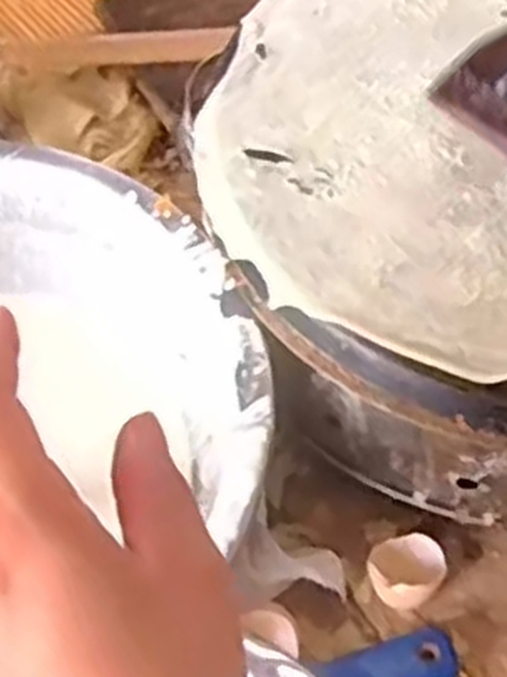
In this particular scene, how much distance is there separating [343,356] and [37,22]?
1.507 feet

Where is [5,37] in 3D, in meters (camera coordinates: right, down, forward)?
(-0.192, -0.233, 0.809)

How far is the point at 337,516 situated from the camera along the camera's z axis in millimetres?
599

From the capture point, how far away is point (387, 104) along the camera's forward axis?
1.847ft

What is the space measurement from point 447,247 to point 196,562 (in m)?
0.305

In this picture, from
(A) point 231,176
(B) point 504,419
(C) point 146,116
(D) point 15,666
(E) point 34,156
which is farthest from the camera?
(C) point 146,116

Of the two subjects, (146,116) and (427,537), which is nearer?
(427,537)

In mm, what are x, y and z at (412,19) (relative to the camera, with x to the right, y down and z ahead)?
(93, -187, 602)

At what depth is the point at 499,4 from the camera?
59.7 centimetres

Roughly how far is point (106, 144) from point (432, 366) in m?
0.367

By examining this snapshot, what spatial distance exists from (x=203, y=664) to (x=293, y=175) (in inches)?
13.78

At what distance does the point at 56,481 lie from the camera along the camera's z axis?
0.239 m

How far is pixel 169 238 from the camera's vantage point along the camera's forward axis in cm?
58.5

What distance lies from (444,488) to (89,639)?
35.9cm

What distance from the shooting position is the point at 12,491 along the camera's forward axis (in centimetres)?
23.1

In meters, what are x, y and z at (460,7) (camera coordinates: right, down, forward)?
(0.122, -0.194, 0.603)

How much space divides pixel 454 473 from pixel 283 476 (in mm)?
113

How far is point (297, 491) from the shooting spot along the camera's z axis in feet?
1.989

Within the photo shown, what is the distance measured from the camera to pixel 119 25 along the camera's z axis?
31.46 inches

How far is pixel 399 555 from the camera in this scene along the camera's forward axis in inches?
22.34

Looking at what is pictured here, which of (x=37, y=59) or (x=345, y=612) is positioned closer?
(x=345, y=612)

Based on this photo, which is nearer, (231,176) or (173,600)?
(173,600)

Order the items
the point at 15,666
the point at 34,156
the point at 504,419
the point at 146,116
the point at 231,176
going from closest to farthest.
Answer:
the point at 15,666 < the point at 504,419 < the point at 231,176 < the point at 34,156 < the point at 146,116
